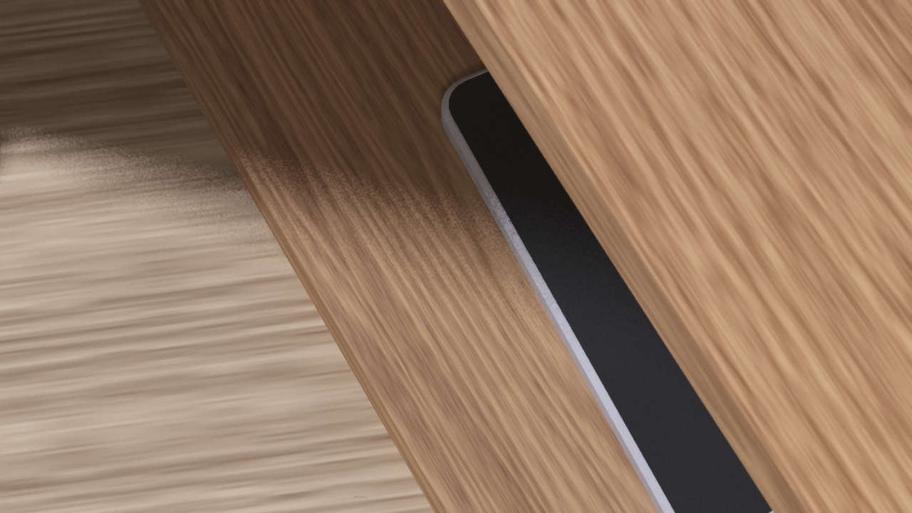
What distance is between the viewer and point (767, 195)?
1.341 ft

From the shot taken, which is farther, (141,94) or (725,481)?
(141,94)

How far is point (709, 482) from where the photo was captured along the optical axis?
644mm

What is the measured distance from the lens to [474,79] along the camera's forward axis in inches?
27.49

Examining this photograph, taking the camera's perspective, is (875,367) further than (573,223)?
No

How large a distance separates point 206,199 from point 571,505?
0.140 m

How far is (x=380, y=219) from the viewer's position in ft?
2.254

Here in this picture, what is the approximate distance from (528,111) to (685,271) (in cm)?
4.3

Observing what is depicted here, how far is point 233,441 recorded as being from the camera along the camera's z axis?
0.672 m

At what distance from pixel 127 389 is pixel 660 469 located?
0.146 metres

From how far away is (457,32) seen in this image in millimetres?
715

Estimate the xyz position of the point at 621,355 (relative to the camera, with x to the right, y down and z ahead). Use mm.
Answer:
(43, 26, 660)

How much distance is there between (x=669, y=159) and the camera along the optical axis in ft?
1.351

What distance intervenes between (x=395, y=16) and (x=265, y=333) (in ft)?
0.330

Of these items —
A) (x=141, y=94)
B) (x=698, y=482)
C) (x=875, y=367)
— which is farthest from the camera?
(x=141, y=94)

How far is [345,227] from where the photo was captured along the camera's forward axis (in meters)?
0.686

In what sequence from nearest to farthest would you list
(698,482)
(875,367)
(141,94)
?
(875,367), (698,482), (141,94)

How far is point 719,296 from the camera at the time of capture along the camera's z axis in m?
0.400

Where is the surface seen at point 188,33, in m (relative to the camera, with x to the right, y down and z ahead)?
(-0.076, -0.063, 0.714)

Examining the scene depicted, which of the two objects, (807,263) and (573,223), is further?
(573,223)

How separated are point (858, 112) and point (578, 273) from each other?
0.258 m

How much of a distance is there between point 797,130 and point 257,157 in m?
0.302

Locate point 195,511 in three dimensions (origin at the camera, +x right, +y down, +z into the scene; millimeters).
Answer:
(-68, 67, 663)
